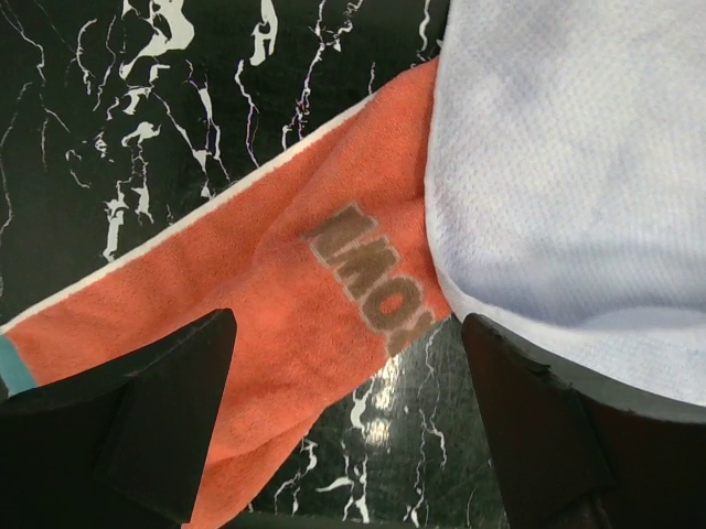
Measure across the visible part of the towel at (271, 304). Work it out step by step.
True size ≈ 13.7 cm
Opposite edges: (207, 203), (333, 403)
Size in the image = √((333 − 207)² + (403 − 203)²) = 236 px
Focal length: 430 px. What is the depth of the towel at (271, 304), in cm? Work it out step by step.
Distance from the camera = focal length × true size / size in the image = 430 × 13.7 / 236 = 25.0 cm
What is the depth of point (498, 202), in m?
0.24
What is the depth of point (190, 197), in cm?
25.0
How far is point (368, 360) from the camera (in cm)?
24.9
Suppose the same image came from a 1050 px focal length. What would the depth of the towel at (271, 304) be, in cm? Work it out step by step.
Distance from the camera = focal length × true size / size in the image = 1050 × 13.7 / 236 = 61.0 cm
